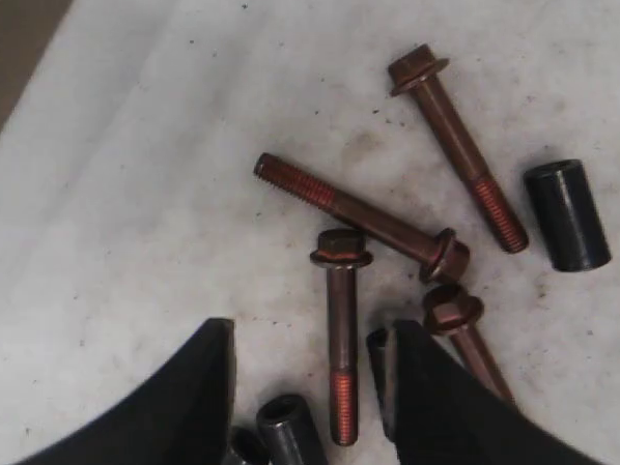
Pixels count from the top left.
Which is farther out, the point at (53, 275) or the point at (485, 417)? the point at (53, 275)
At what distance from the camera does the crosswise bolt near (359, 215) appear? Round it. 6 inches
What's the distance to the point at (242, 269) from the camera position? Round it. 7 inches
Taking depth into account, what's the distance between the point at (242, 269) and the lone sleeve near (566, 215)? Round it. 4 inches
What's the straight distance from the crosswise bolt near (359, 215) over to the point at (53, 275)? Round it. 4 inches
